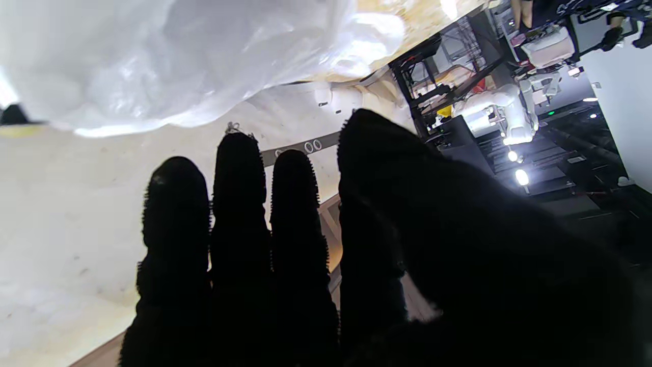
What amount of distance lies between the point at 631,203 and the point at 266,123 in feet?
15.371

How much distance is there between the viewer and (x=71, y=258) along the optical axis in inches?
11.90

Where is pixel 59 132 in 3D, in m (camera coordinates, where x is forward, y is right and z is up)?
(0.344, -0.319, 0.062)

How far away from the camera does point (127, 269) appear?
328 mm

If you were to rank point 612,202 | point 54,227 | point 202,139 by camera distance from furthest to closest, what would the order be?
1. point 612,202
2. point 202,139
3. point 54,227

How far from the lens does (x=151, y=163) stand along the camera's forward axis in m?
0.404

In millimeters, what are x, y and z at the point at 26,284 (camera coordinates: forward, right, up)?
(272, -287, -102)

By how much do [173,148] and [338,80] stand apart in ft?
2.127

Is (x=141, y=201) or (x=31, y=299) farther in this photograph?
(x=141, y=201)

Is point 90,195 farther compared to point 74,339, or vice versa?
point 90,195

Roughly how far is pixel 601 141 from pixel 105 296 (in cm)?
532.2

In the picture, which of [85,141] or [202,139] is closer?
[85,141]

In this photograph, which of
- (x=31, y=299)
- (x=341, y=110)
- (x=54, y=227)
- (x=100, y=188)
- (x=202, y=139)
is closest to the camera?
(x=31, y=299)

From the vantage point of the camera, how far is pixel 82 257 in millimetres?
309

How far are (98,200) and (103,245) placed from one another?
5.8 cm

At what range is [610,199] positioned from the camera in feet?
11.115

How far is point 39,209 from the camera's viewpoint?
0.999 ft

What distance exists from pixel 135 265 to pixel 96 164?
0.464 ft

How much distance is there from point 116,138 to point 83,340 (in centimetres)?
25.0

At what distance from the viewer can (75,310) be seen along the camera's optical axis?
285 millimetres

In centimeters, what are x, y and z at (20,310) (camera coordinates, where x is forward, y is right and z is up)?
(26.2, -28.3, -12.4)

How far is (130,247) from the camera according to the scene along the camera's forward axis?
0.340 meters

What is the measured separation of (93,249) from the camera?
0.318 meters
